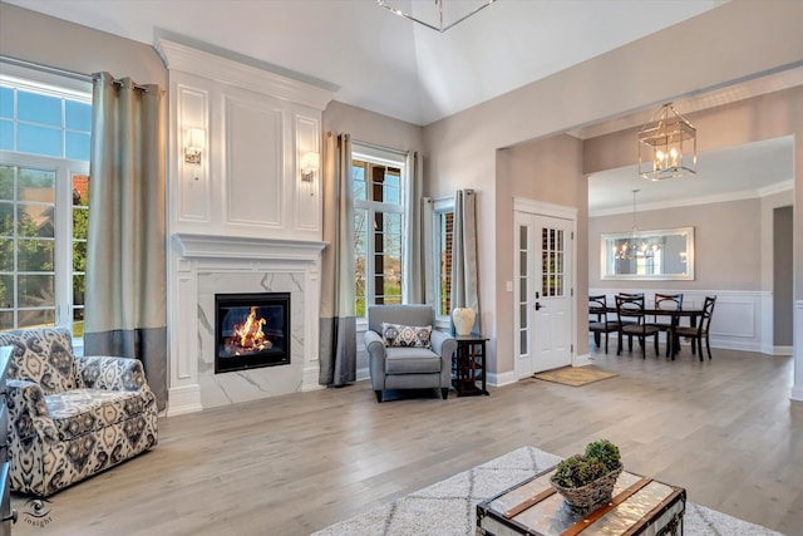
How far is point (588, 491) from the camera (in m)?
1.53
